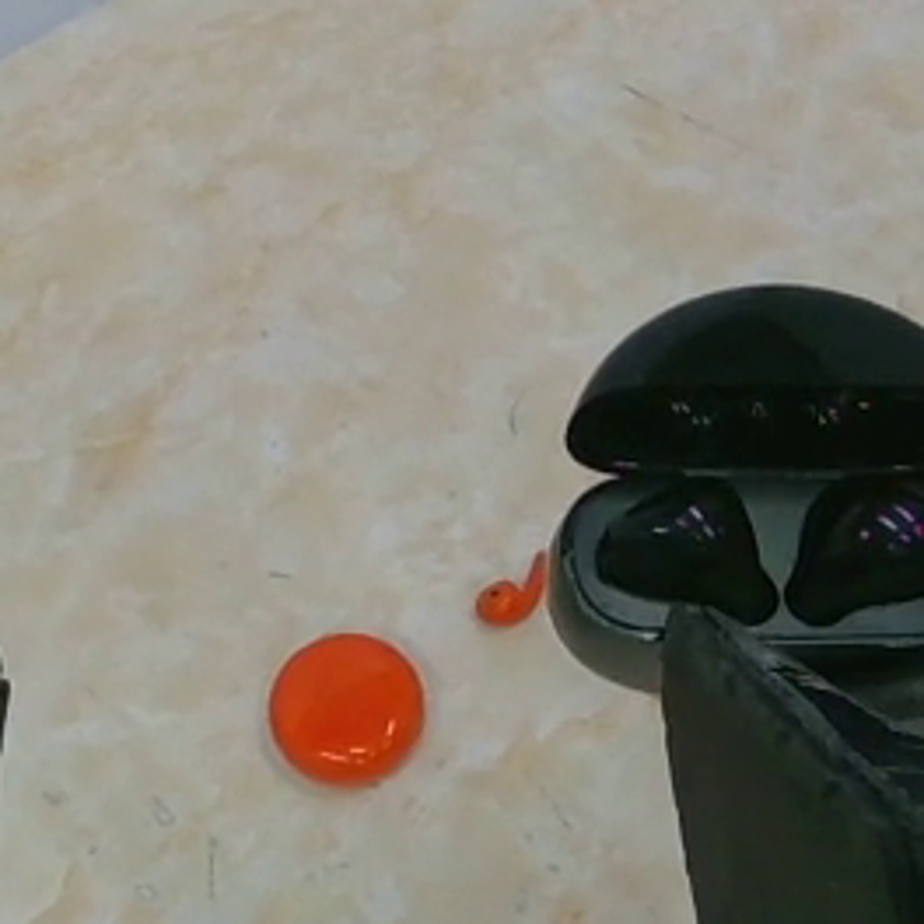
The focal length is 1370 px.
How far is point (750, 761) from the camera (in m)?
0.12
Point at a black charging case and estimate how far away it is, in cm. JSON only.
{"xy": [803, 397], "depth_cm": 14.5}
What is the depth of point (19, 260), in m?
0.59
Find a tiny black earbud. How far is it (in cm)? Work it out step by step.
Position in the image: (684, 551)
Edges: (681, 600), (711, 481)
Apparent size = √((711 − 681)² + (600 − 481)²) = 123 px
Real size ≈ 1.4 cm
Distance from the camera = focal length × real size / apparent size = 1370 × 1.4 / 123 = 15.6 cm
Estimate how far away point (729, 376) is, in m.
0.15
